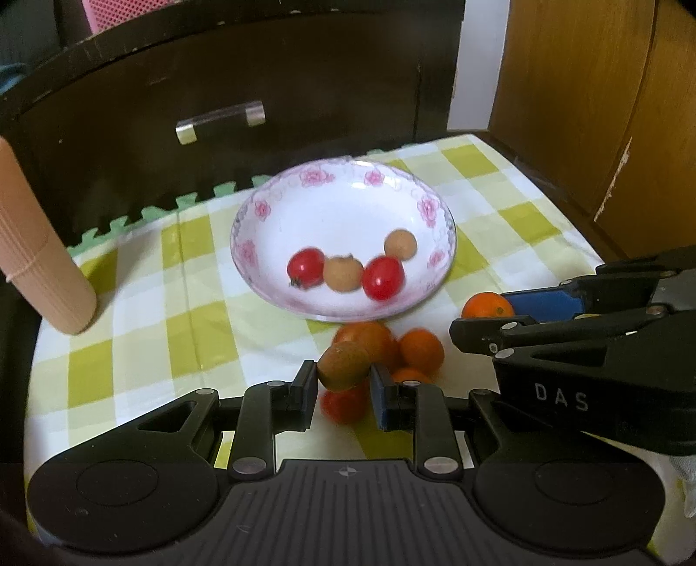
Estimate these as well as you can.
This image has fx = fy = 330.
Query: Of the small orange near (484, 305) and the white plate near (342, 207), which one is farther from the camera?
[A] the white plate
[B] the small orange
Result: A
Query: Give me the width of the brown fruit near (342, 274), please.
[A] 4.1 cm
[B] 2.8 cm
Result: B
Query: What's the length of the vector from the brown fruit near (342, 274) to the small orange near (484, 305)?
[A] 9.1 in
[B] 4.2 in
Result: B
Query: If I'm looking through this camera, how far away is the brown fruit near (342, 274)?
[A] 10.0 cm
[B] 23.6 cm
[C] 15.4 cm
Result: B
